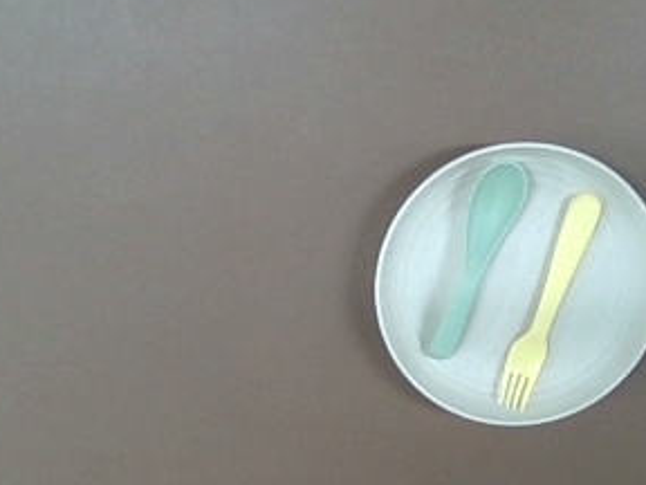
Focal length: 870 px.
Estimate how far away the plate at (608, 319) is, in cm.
61.6
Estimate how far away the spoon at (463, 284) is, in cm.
60.8
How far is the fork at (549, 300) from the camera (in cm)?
61.5
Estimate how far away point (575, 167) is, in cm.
59.2
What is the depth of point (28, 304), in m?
0.614
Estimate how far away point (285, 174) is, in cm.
59.7
